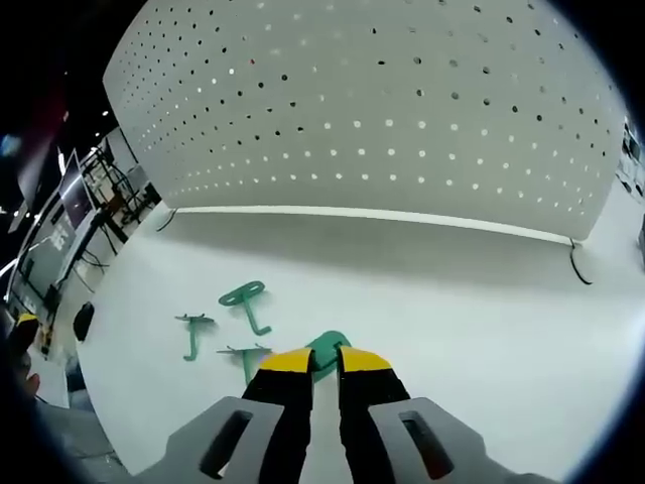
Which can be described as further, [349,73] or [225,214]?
[225,214]

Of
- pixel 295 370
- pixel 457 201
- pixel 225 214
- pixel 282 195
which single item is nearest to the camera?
pixel 295 370

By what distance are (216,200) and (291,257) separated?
175 millimetres

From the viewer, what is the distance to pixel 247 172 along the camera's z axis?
0.741 feet

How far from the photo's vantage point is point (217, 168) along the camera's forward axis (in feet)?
0.77

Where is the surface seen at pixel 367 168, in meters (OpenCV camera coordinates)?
(0.037, -0.072, 0.178)

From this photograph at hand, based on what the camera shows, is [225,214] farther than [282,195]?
Yes

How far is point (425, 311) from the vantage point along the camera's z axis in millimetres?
142

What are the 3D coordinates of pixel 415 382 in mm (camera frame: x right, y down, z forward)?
(59, 87, 110)

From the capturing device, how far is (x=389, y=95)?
12.0 centimetres

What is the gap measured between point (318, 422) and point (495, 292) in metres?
0.17

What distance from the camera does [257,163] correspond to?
0.21 metres

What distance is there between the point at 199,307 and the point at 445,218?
0.27 metres

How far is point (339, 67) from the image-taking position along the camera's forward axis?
0.11 metres

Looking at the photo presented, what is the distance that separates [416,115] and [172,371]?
0.31 meters

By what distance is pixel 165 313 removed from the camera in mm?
193

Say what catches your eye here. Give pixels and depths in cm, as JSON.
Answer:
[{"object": "white counter", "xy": [485, 324], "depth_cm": 11.9}, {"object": "green hook", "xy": [327, 350], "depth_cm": 12.0}, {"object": "holey white board", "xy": [383, 112], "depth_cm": 13.2}]

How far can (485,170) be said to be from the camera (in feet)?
0.43
